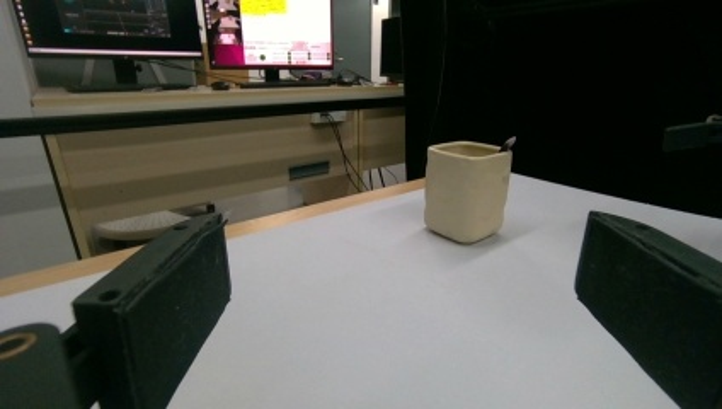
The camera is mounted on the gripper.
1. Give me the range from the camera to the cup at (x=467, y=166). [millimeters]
About 408 millimeters from the camera.
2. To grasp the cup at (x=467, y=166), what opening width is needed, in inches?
That'd be about 3.8 inches.
